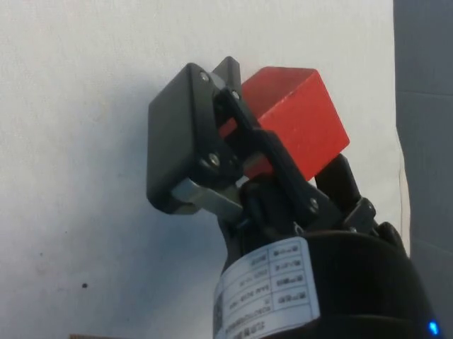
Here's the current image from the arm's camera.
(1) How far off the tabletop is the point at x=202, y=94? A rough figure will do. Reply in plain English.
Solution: It's 68 mm up.
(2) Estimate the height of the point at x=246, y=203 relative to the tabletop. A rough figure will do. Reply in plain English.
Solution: It's 106 mm up.
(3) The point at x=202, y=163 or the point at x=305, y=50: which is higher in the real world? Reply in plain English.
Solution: The point at x=202, y=163 is higher.
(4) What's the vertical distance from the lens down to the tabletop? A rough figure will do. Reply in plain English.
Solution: The camera is at 224 mm.
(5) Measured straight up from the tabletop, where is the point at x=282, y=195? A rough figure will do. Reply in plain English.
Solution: Its height is 107 mm.
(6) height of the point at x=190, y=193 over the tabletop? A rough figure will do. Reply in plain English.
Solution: It's 100 mm up.
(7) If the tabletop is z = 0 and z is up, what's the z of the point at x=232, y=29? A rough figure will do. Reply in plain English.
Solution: Its height is 0 mm.
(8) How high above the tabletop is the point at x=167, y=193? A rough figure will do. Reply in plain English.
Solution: Its height is 94 mm.
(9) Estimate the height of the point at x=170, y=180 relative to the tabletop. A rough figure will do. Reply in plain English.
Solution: Its height is 96 mm.
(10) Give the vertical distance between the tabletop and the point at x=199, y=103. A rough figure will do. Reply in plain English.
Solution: Its height is 76 mm.
